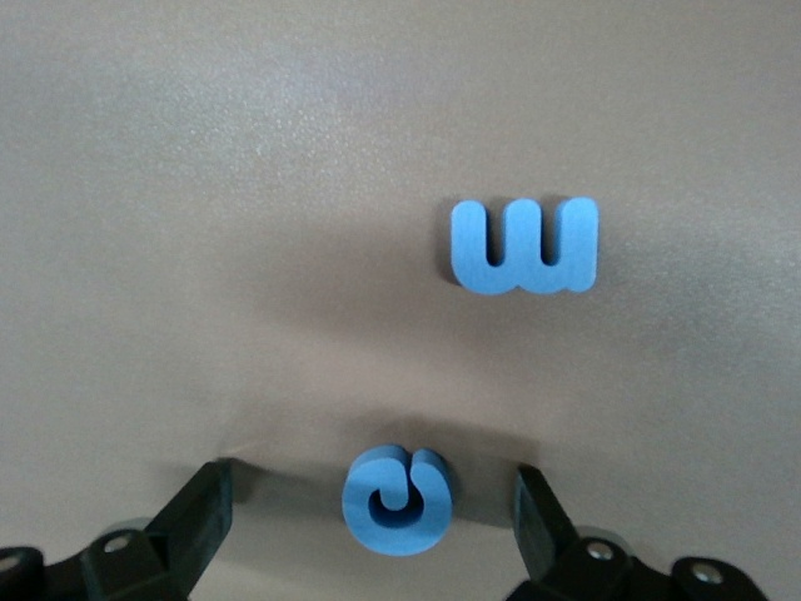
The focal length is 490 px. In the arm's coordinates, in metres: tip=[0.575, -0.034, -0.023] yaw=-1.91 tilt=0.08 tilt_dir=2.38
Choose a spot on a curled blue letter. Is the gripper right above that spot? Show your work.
Curled blue letter: pixel (396, 495)
Spot straight below the gripper: (373, 489)
Offset right in the picture ≈ 0.008 m
Offset up in the picture ≈ 0.012 m
Picture right, in the arm's axes = (cos(yaw), sin(yaw)) = (cos(-1.91), sin(-1.91)) = (-0.333, -0.943)
Picture up, in the arm's axes = (-sin(yaw), cos(yaw)) = (0.943, -0.333)
Move = offset right × picture right + offset up × picture up = 0.008 × (-0.333, -0.943) + 0.012 × (0.943, -0.333) = (0.009, -0.012) m
New position = tip + move = (0.575, -0.034) + (0.009, -0.012) = (0.584, -0.046) m
Distance to move = √(0.009² + (-0.012)²) = 0.015 m
Lined up (within 0.02 m)? 0.015 < 0.02, so yes
